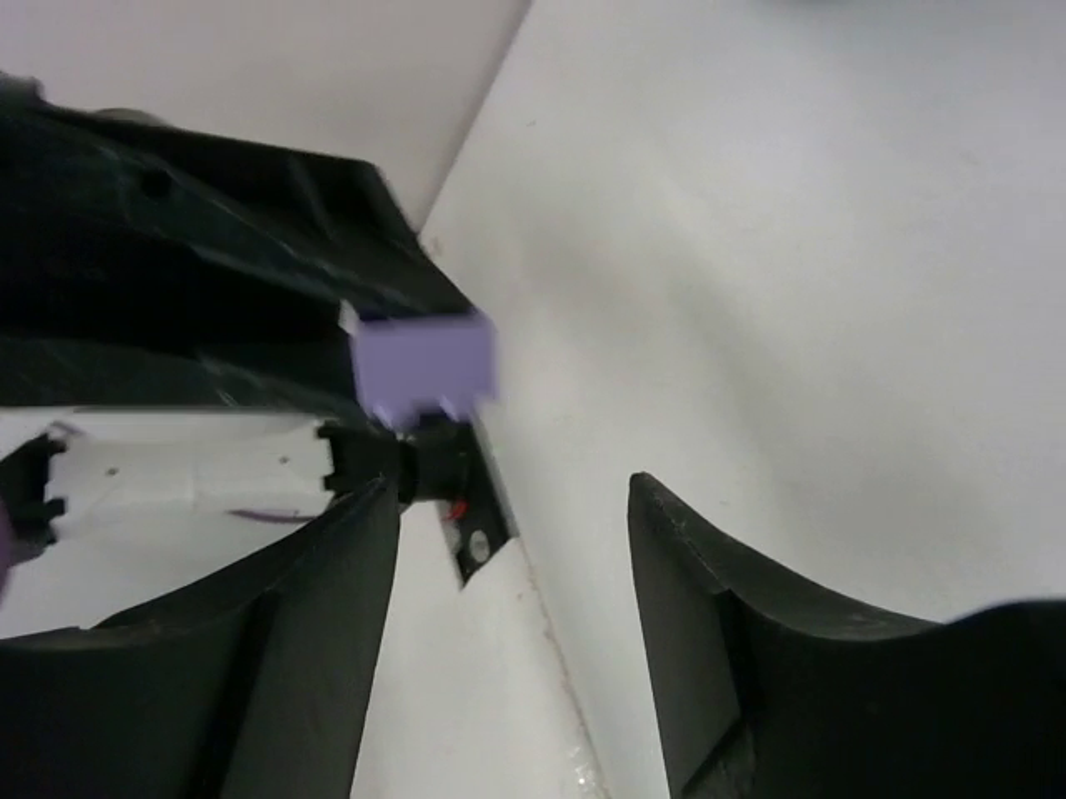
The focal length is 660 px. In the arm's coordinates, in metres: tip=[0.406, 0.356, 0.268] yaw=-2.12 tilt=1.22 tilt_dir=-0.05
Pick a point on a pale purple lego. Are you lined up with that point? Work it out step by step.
Pale purple lego: pixel (423, 365)
Where the gripper would land if it went straight down: (951, 473)
Offset right in the picture ≈ -0.011 m
Offset up in the picture ≈ 0.028 m
Picture right, in the arm's axes = (cos(yaw), sin(yaw)) = (cos(-2.12), sin(-2.12)) = (-0.522, -0.853)
Picture up, in the arm's axes = (-sin(yaw), cos(yaw)) = (0.853, -0.522)
Move = offset right · picture right + offset up · picture up = -0.011 · (-0.522, -0.853) + 0.028 · (0.853, -0.522) = (0.030, -0.005) m
New position = tip + move = (0.406, 0.356) + (0.030, -0.005) = (0.436, 0.351) m
Length of the move = √(0.030² + (-0.005)²) = 0.030 m
Lined up (within 0.02 m)? 0.030 ≥ 0.02, so no
